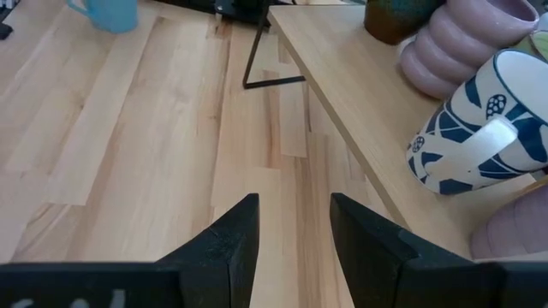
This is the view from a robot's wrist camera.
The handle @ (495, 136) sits 14.6 centimeters from the gripper's fingertips.
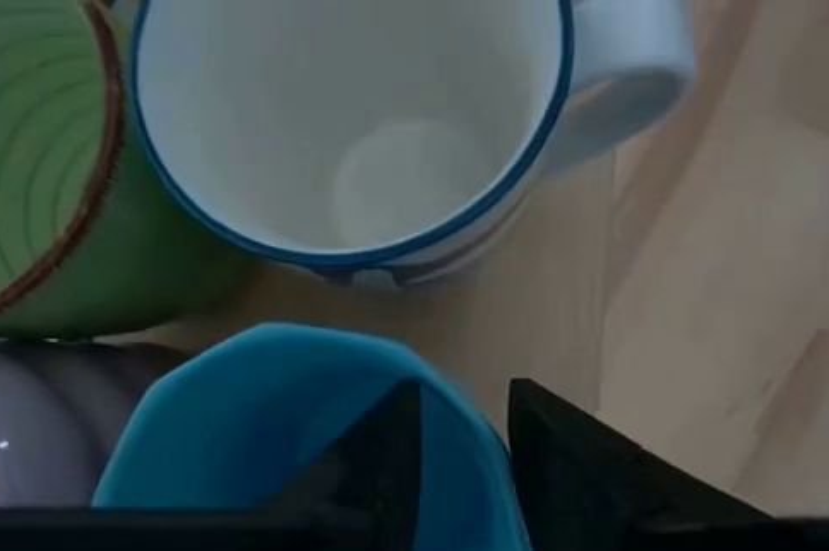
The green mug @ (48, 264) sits 8.7 centimeters from the gripper's fingertips.
